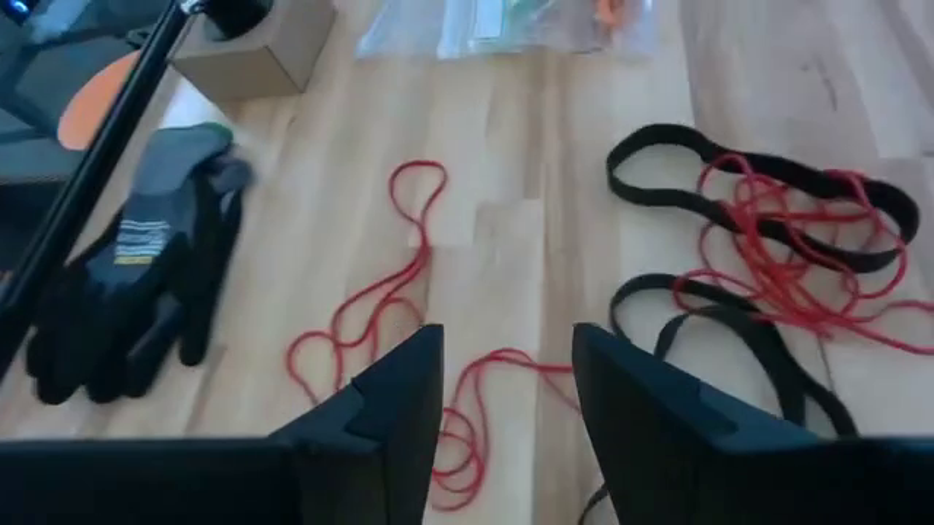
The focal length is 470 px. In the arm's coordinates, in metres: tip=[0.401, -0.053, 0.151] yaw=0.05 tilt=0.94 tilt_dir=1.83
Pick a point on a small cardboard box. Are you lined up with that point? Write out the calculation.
Small cardboard box: at (254, 66)
Where the gripper would land if it went straight down: (574, 457)
Gap right in the image ≈ -0.220 m
Gap up in the image ≈ 0.307 m
Image right, in the arm's axes = (cos(yaw), sin(yaw)) = (cos(0.05), sin(0.05)) = (0.999, 0.050)
Image up, in the arm's axes = (-sin(yaw), cos(yaw)) = (-0.050, 0.999)
Move = gap right × image right + gap up × image up = -0.220 × (0.999, 0.050) + 0.307 × (-0.050, 0.999) = (-0.235, 0.296) m
Goal = tip + move = (0.401, -0.053) + (-0.235, 0.296) = (0.166, 0.243) m
Length of the move = √((-0.235)² + 0.296²) = 0.378 m
Lined up (within 0.02 m)? 0.378 ≥ 0.02, so no
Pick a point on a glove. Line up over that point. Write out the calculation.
Glove: at (132, 296)
Where the gripper would land if it went straight down: (574, 457)
Gap right in the image ≈ -0.289 m
Gap up in the image ≈ 0.115 m
Image right, in the arm's axes = (cos(yaw), sin(yaw)) = (cos(0.05), sin(0.05)) = (0.999, 0.050)
Image up, in the arm's axes = (-sin(yaw), cos(yaw)) = (-0.050, 0.999)
Move = gap right × image right + gap up × image up = -0.289 × (0.999, 0.050) + 0.115 × (-0.050, 0.999) = (-0.294, 0.100) m
Goal = tip + move = (0.401, -0.053) + (-0.294, 0.100) = (0.107, 0.047) m
Length of the move = √((-0.294)² + 0.100²) = 0.311 m
Lined up already (within 0.02 m)? 0.311 ≥ 0.02, so no
